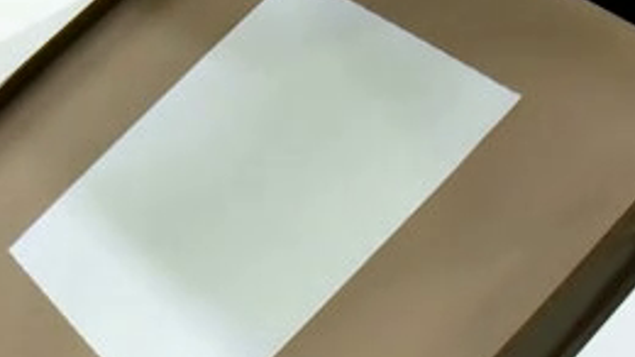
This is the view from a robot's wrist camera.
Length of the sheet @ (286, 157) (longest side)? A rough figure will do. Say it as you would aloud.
twenty-nine centimetres
